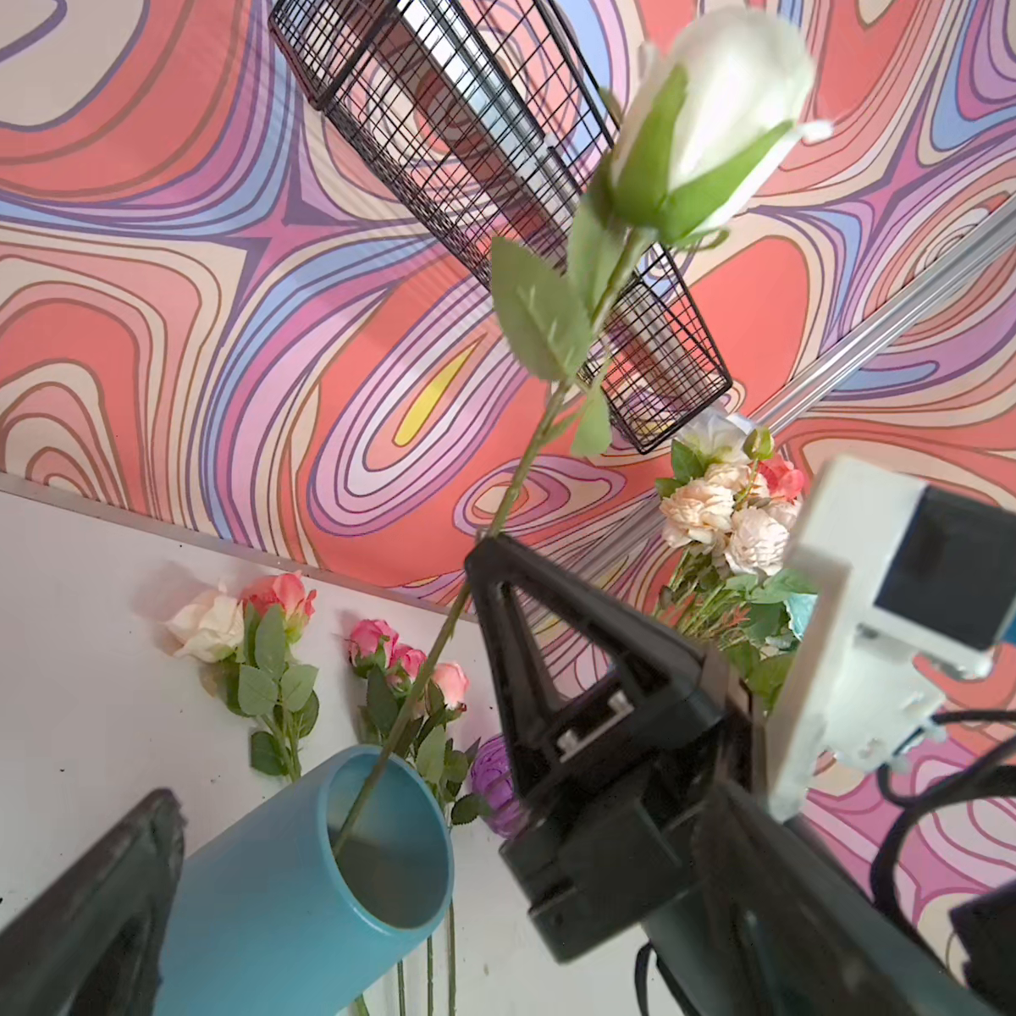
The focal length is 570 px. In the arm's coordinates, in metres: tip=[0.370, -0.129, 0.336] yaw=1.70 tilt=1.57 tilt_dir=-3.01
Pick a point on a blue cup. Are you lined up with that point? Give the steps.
Blue cup: pixel (287, 929)
Spot straight below the gripper: below the image
Offset right in the image ~ 0.054 m
Offset up in the image ~ 0.056 m
Image right, in the arm's axes = (cos(yaw), sin(yaw)) = (cos(1.70), sin(1.70)) = (-0.129, 0.992)
Image up, in the arm's axes = (-sin(yaw), cos(yaw)) = (-0.992, -0.129)
Move = offset right * image right + offset up * image up = 0.054 * (-0.129, 0.992) + 0.056 * (-0.992, -0.129) = (-0.063, 0.046) m
New position = tip + move = (0.370, -0.129) + (-0.063, 0.046) = (0.307, -0.083) m
Length of the move = sqrt((-0.063)**2 + 0.046**2) = 0.078 m
Lined up (within 0.02 m)? 0.078 >= 0.02, so no
